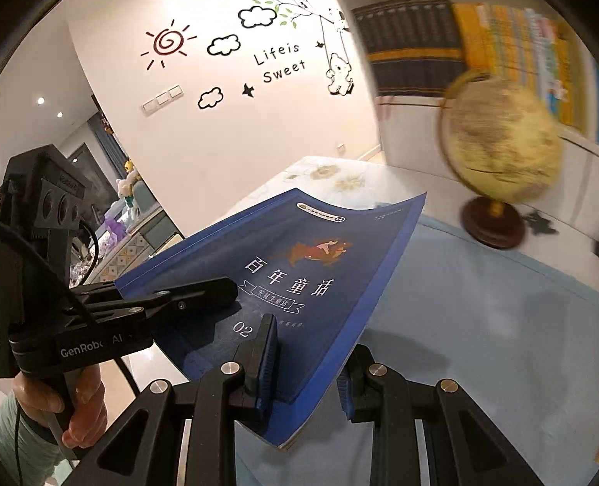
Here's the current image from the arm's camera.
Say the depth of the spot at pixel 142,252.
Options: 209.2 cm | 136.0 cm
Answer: 136.0 cm
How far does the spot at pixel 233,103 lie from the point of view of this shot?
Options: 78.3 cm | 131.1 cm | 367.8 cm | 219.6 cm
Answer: 131.1 cm
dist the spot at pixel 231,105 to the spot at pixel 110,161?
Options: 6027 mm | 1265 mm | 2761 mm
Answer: 2761 mm
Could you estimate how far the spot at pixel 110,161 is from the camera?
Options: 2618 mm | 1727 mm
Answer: 2618 mm
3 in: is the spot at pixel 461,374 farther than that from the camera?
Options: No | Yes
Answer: Yes
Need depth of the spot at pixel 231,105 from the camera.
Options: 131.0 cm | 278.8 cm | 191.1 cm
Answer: 131.0 cm
